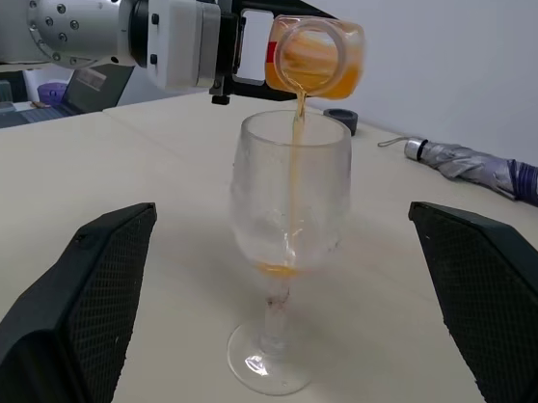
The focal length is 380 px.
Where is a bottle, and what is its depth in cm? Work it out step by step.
Location: (314, 53)
Endpoints: (267, 48), (361, 64)
Span in pixels = sqrt((361 - 267)**2 + (64 - 48)**2) = 95 px
Actual span ~ 4.6 cm
Distance = focal length * actual span / span in pixels = 380 * 4.6 / 95 = 18.4 cm
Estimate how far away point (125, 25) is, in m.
0.232
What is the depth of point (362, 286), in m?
0.332
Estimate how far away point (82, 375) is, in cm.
6.2
